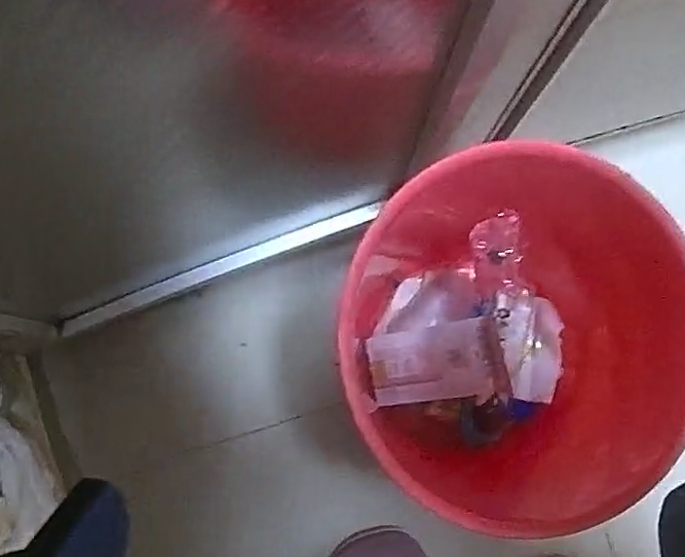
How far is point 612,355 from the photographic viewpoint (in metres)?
0.386

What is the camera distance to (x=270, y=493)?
19.54 inches

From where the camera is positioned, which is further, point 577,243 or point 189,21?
point 577,243

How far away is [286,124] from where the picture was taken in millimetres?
293

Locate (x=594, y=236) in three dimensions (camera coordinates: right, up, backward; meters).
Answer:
(0.154, 0.026, -0.361)

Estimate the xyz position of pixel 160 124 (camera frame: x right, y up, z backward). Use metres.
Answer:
(-0.075, 0.063, -0.243)

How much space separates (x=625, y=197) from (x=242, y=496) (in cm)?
37.5

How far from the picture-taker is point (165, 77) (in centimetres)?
21.0

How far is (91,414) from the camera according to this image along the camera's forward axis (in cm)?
49.5

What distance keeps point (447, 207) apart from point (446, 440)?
7.08 inches

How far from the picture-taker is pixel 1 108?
7.11 inches

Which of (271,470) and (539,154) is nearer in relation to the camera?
(539,154)

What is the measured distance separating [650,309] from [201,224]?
0.284m

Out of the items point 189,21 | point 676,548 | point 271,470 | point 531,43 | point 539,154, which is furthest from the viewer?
point 271,470

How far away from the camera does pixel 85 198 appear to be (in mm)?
284

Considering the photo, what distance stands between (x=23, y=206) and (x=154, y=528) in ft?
1.092

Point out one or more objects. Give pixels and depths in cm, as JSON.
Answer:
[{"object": "pale tiled floor", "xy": [216, 392], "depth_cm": 50.4}, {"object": "white wrapper", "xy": [462, 345], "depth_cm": 45.1}]

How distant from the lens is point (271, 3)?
0.617 ft
